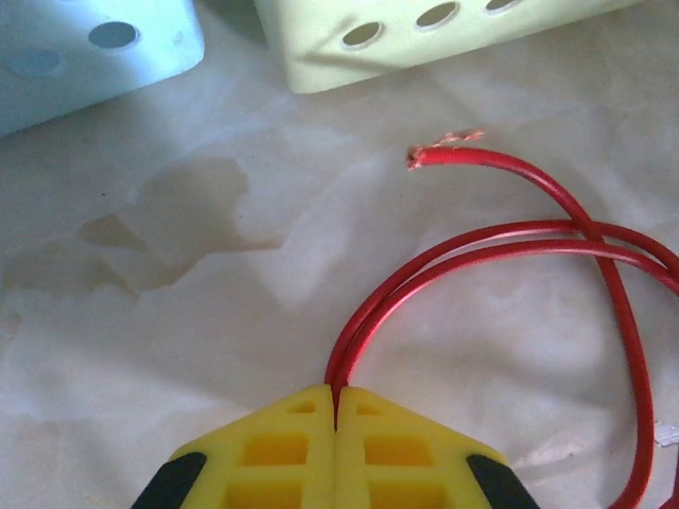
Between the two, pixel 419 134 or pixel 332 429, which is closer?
pixel 332 429

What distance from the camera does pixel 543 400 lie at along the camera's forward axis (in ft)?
0.326

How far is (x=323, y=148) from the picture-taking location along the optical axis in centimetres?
10.1

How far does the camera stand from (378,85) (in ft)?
0.337

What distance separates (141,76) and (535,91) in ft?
0.311

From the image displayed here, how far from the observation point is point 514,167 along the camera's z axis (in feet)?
0.324

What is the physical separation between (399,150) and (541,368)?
0.063 metres

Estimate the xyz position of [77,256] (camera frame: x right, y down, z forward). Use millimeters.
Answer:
(-59, 0, 95)

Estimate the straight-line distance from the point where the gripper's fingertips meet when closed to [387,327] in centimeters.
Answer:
2.2

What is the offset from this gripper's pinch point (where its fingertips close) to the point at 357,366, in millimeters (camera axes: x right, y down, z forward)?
(5, -9, 4)

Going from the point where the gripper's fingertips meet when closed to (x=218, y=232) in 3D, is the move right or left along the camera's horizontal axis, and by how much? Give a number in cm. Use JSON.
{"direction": "left", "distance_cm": 2.8}

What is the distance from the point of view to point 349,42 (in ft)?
0.254

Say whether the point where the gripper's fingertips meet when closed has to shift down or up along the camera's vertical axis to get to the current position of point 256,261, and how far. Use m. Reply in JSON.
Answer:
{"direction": "up", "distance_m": 0.033}

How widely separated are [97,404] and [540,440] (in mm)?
103

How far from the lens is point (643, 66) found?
107 millimetres

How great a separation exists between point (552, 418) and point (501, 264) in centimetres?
3.9

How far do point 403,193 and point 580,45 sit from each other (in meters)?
0.062

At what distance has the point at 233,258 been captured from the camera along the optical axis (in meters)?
0.098

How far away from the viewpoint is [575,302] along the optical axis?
102mm

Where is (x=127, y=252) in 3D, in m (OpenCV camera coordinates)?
(-0.047, -0.001, 0.096)

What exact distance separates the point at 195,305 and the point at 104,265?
0.023 m

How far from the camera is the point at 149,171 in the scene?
3.85 inches

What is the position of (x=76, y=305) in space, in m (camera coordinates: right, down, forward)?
(-0.058, 0.011, 0.095)

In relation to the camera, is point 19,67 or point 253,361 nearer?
point 19,67

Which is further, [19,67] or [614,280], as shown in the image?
[614,280]
